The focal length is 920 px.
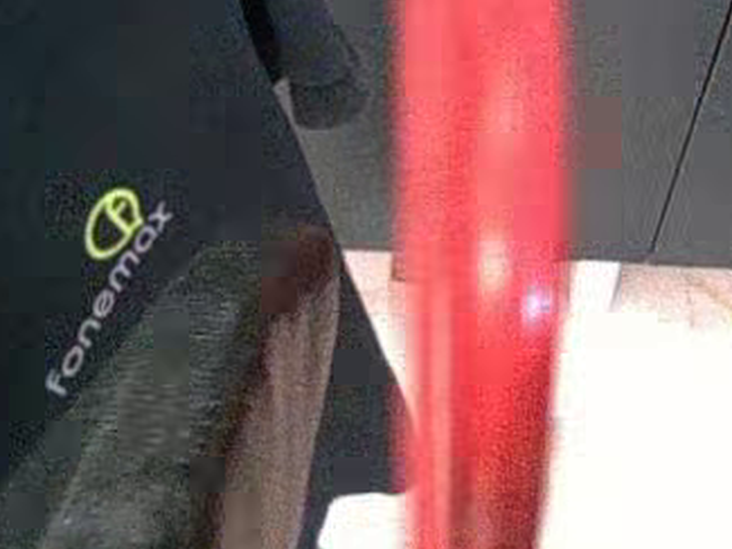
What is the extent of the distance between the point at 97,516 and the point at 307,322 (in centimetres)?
3.0

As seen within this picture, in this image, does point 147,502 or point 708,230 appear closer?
point 147,502

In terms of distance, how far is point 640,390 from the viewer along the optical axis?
0.85m

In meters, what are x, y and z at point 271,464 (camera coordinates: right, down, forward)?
(-0.007, 0.015, 0.075)

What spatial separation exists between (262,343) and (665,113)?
494 mm

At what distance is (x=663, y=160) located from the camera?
0.56 meters

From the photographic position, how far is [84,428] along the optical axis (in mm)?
68

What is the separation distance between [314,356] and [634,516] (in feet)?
2.52

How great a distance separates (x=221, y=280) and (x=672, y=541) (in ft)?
2.56

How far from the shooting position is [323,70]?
1.299ft

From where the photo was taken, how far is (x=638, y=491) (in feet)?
2.63

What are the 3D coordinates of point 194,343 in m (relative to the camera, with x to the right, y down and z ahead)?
(-0.013, 0.005, 0.074)

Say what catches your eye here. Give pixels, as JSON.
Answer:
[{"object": "black T-shirt", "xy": [7, 70]}]

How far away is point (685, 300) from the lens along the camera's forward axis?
0.90 metres

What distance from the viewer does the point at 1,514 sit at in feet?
0.21

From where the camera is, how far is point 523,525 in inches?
3.19
